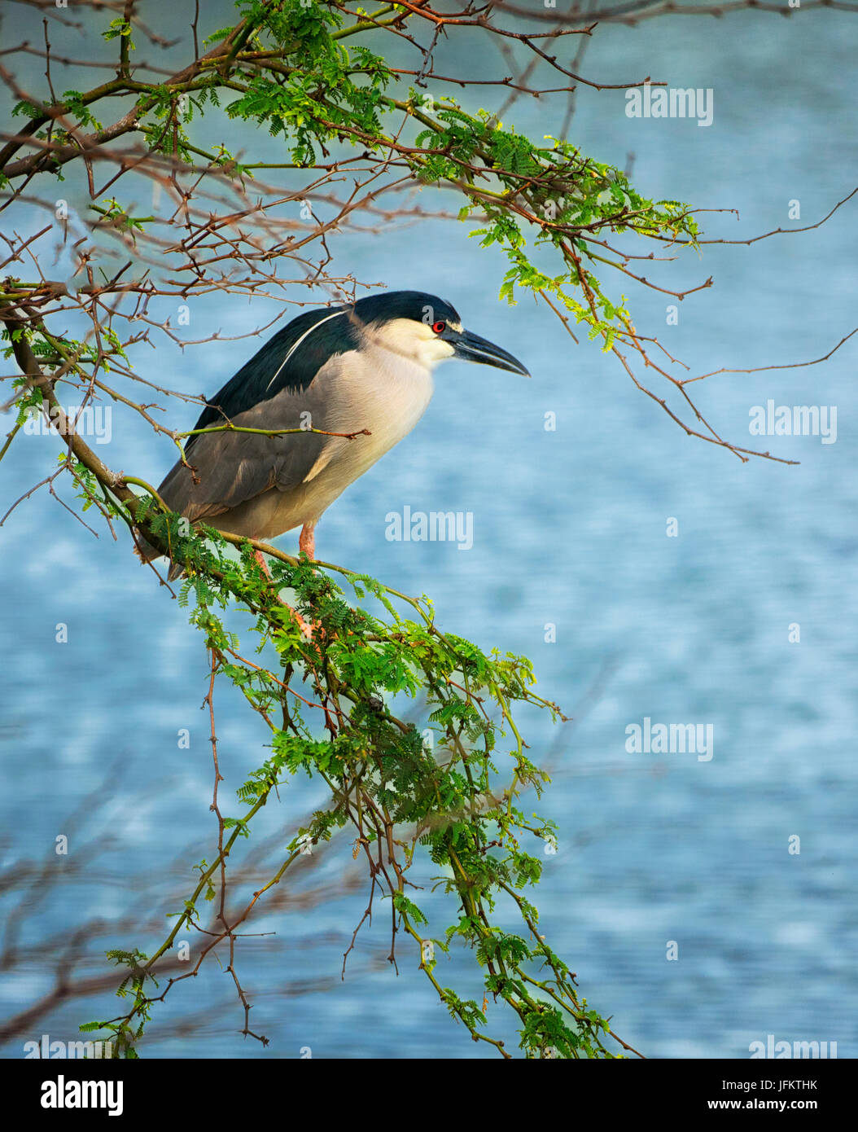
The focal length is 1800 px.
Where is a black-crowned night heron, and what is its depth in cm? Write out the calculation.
Location: (319, 397)
Edges: (146, 553), (452, 308)
Apparent size = √((452 − 146)² + (553 − 308)²) = 392 px
Actual size ≈ 38.0 cm
Depth = focal length × actual size ÷ apparent size = 1800 × 38.0 ÷ 392 = 174.5 cm
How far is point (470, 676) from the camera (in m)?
1.43
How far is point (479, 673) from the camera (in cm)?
141.7
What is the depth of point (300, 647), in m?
1.41
